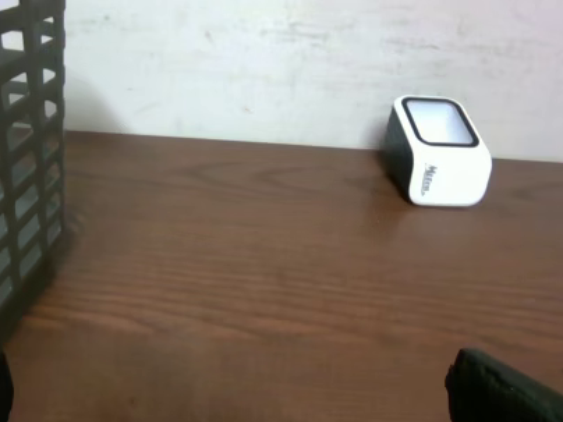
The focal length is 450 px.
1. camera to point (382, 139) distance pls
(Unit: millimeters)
I'd estimate 637 mm.
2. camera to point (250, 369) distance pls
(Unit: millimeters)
I'd estimate 296 mm.
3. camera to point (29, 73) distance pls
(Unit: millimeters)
I'd estimate 226 mm.
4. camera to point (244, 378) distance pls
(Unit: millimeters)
I'd estimate 290 mm.
